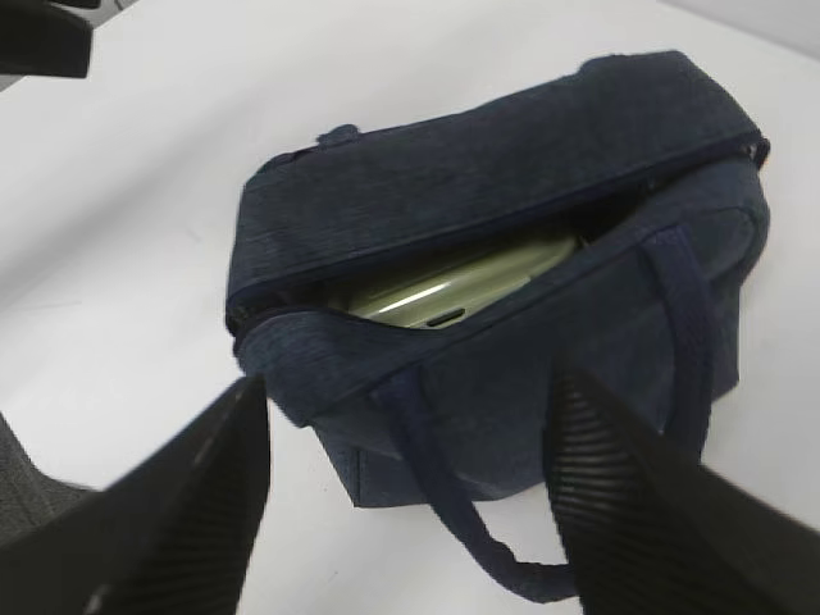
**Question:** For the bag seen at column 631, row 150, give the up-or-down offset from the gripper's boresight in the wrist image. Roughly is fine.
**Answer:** up by 2 cm

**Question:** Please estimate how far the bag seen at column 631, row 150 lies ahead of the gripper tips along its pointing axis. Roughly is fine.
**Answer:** roughly 14 cm

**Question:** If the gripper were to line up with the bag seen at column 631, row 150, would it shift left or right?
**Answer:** right

